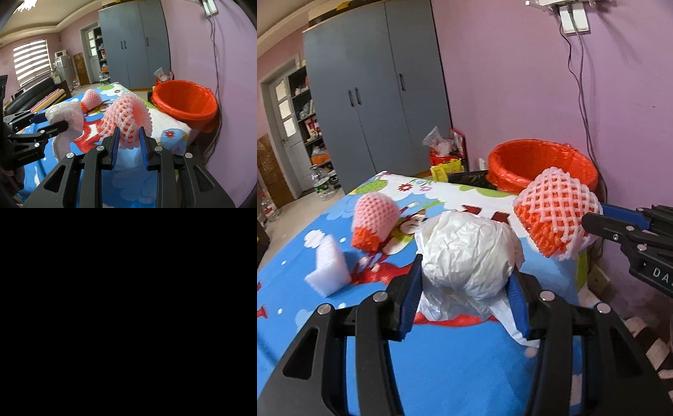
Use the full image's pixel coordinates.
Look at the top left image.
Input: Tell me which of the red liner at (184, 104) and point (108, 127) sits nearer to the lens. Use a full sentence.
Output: Of the red liner at (184, 104) and point (108, 127), the camera is closer to point (108, 127).
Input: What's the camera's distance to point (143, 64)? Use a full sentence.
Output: The distance between the lens and point (143, 64) is 1.686 m.
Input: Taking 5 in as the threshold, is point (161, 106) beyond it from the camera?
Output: yes
